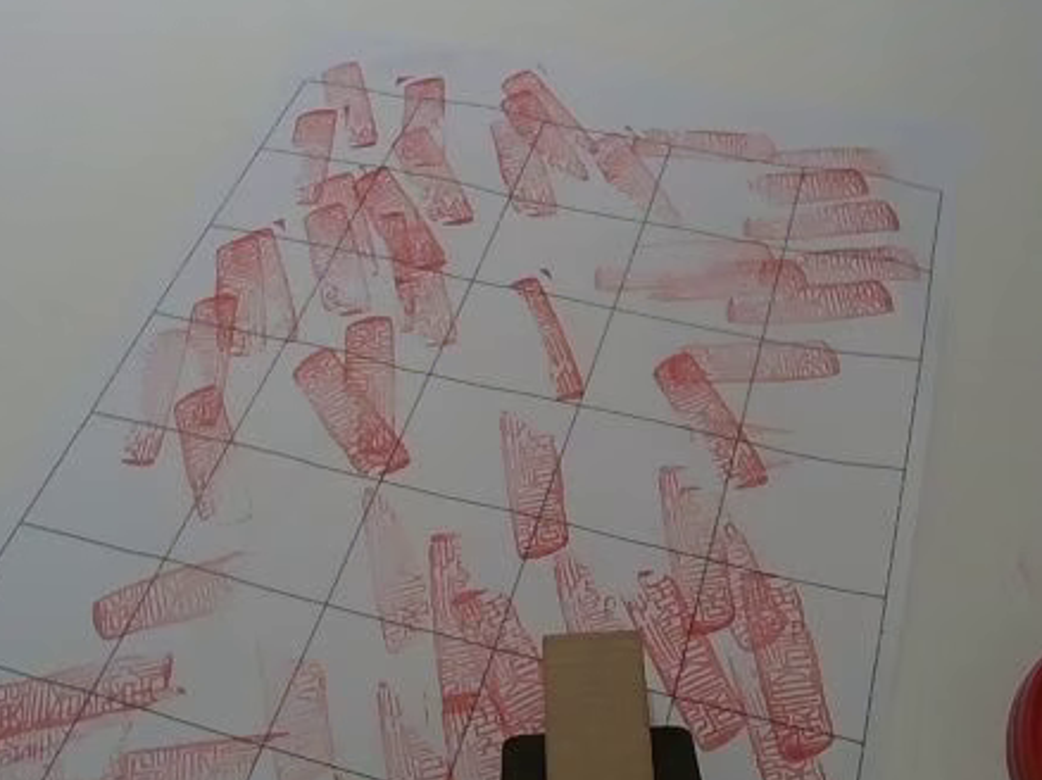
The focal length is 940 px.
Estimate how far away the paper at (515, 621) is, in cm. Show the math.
Actual size ≈ 19.8 cm
Edge pixels: (5, 542), (884, 679)
Size in the image = √((884 − 5)² + (679 − 542)²) = 890 px
Distance from the camera = focal length × actual size ÷ size in the image = 940 × 19.8 ÷ 890 = 20.9 cm
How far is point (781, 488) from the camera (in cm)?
21.5
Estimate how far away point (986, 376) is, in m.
0.227
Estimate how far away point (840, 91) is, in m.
0.268
